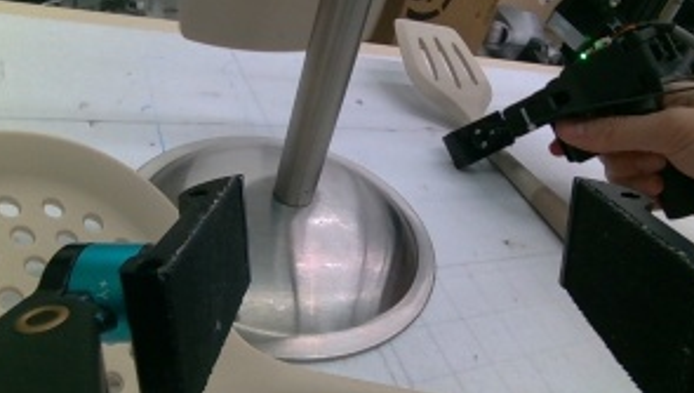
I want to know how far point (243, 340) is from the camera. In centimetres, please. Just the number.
18

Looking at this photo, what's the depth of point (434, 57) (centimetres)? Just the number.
40

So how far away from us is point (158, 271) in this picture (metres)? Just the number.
0.07

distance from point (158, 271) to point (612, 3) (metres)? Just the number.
0.31

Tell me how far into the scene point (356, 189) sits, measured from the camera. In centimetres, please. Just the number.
28

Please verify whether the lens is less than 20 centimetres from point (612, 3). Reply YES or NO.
NO

